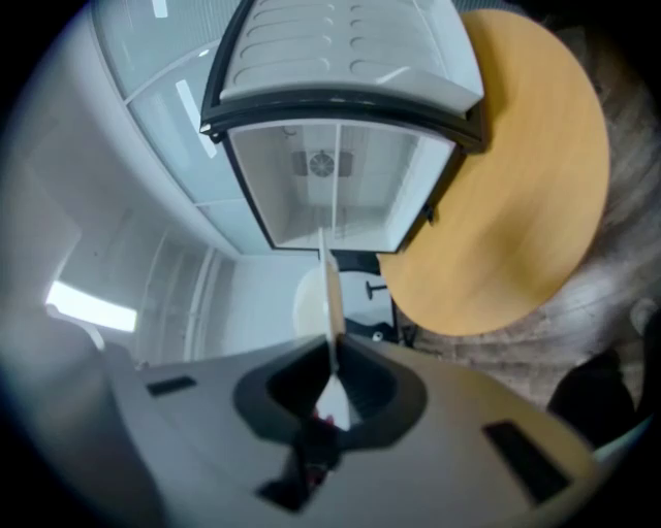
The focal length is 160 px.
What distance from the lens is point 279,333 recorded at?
1843 millimetres

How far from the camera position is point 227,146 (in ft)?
0.707

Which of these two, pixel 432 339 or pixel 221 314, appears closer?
pixel 432 339

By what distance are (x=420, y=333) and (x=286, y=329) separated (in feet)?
5.187

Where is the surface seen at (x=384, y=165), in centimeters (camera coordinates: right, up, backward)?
(16.2, 29.7, -43.0)

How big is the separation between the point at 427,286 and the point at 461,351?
1.027 meters

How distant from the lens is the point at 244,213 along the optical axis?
1.362 meters

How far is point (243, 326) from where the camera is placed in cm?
187.3

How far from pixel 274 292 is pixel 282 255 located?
21.71 inches

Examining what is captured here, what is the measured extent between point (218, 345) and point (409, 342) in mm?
2501

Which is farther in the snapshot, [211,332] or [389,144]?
[211,332]

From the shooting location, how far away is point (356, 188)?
0.520m

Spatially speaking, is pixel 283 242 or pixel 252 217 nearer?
pixel 283 242

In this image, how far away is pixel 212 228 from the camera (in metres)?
1.551

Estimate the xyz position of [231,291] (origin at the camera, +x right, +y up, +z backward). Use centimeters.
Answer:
(-150.9, -46.7, -206.1)

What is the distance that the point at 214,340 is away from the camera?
1.769m

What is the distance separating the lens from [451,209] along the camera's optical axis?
0.930 feet

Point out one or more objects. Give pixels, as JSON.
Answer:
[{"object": "plate", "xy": [328, 299]}, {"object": "table", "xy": [515, 185]}, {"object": "fridge", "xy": [332, 196]}]
